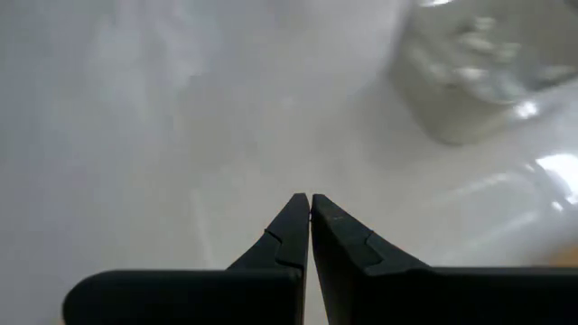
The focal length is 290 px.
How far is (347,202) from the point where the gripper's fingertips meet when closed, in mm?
167

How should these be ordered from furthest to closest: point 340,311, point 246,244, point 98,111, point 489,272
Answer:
point 98,111
point 246,244
point 340,311
point 489,272

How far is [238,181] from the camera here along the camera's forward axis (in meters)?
0.277

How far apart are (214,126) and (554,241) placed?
0.330 meters

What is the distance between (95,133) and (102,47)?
120 mm

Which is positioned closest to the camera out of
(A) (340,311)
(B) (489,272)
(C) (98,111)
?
(B) (489,272)

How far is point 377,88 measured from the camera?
32.3 cm

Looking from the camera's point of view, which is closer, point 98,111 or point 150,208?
point 150,208

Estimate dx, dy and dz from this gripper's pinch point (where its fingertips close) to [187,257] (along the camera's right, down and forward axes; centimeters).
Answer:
(-9.4, 6.3, 13.9)

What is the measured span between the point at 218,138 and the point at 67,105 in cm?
17.1

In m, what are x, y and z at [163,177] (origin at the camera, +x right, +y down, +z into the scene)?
(-0.117, 0.015, 0.278)

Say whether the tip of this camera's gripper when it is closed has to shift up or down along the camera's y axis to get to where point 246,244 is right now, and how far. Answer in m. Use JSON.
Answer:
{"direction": "down", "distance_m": 0.053}

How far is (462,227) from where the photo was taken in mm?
260

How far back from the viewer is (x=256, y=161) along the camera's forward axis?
0.938ft

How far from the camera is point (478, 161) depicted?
0.287 meters

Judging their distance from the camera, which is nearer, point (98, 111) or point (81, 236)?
point (81, 236)

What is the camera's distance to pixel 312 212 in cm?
9.3

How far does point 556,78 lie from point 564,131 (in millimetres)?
59

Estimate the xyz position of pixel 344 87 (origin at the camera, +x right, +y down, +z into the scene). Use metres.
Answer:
(0.064, -0.082, 0.324)

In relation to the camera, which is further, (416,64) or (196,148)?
(196,148)

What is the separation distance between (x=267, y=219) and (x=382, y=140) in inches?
5.49

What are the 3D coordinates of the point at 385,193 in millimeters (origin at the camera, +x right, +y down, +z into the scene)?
(92, 30, 273)

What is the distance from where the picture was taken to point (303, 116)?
0.308 metres

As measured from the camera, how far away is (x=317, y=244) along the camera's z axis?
3.65 inches

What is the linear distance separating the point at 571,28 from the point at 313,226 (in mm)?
385

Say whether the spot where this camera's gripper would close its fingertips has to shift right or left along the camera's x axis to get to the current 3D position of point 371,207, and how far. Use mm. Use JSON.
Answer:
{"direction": "right", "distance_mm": 67}

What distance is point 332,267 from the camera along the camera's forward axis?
7.8 centimetres
